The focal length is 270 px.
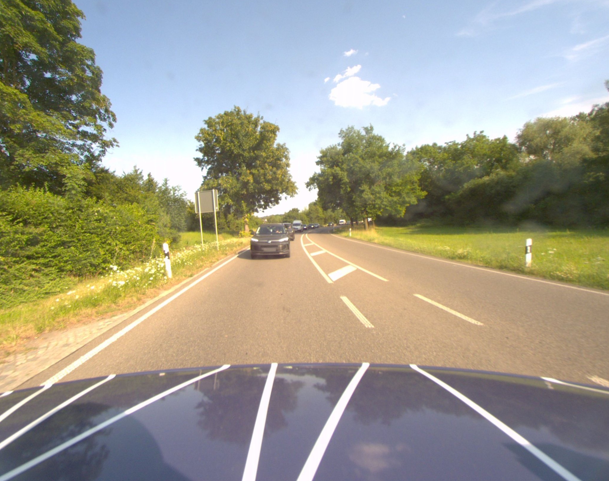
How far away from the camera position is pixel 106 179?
62.1 feet

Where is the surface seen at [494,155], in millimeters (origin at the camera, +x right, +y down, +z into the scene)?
(36507, -16630, 56680)

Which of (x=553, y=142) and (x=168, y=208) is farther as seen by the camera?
(x=553, y=142)

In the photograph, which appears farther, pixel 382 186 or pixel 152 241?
pixel 382 186

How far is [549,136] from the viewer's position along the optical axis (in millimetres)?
48933

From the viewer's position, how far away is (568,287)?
771 cm

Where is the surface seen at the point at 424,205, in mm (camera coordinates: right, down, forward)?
(26357, -7982, 64146)

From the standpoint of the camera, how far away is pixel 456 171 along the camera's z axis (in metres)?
59.8

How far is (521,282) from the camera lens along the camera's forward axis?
26.7 ft

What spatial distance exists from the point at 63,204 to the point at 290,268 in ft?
25.4

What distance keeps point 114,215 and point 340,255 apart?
1054 cm

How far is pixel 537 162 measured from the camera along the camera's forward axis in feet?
141

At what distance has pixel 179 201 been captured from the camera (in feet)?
50.4

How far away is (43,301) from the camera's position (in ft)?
19.0

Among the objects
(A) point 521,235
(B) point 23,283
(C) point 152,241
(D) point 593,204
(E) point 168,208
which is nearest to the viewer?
(B) point 23,283

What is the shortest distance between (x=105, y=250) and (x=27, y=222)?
2.63 m

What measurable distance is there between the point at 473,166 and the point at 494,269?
53.5 meters

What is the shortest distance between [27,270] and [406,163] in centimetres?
3995

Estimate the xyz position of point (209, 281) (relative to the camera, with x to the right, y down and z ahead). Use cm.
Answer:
(-295, 126, 804)

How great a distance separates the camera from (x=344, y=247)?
18842 millimetres

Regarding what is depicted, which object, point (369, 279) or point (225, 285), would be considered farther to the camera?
point (369, 279)

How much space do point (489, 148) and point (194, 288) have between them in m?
64.7

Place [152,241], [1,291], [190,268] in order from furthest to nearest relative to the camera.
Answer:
[152,241], [190,268], [1,291]
